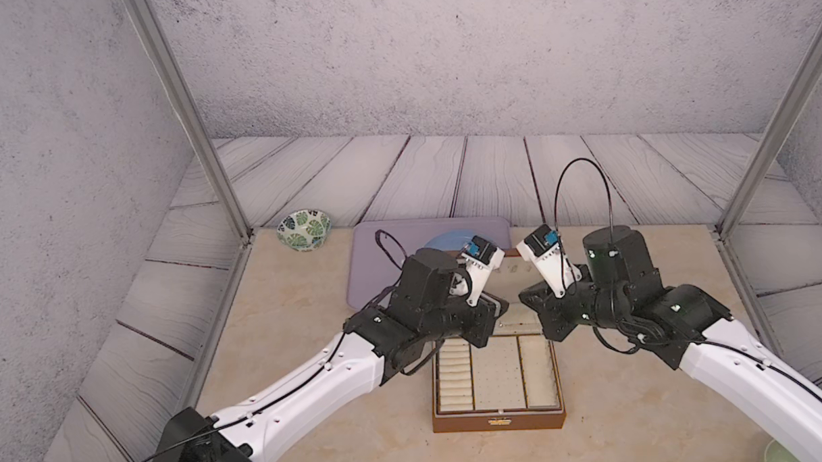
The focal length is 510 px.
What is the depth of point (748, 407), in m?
0.490
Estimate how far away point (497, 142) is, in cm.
108.9
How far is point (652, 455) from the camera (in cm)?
88.6
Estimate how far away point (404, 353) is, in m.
0.592
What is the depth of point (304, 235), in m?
1.219
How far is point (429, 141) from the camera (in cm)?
108.5
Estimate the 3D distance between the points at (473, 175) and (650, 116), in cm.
38.9
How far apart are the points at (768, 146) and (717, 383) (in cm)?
77.5
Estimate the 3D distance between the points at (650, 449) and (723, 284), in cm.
44.8
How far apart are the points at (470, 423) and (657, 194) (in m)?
0.705
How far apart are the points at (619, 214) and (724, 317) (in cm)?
75.1
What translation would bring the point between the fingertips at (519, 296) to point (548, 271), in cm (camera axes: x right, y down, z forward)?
2.7, -3.9, -9.6
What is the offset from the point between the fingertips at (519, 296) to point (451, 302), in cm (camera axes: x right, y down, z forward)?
-10.0, 0.1, -9.7
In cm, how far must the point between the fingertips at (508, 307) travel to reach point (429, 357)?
15.4
